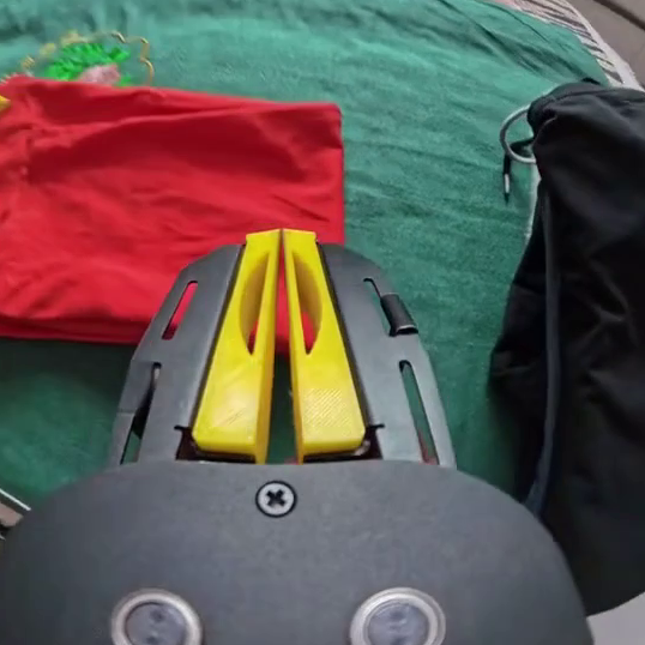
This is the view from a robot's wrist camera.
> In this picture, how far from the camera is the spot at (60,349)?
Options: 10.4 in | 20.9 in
10.4 in
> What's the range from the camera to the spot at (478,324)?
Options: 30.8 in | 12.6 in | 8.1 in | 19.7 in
12.6 in
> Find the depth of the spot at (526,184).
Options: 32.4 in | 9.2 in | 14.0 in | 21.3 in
14.0 in
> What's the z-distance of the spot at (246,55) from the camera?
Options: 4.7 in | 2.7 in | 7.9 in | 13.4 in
13.4 in
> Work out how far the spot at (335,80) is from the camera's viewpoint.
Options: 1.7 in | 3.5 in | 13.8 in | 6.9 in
13.8 in
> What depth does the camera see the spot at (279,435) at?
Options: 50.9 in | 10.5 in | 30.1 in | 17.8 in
10.5 in
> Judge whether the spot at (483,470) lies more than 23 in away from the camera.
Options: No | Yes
No
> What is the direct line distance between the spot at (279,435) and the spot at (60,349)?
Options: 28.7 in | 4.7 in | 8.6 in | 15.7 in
8.6 in
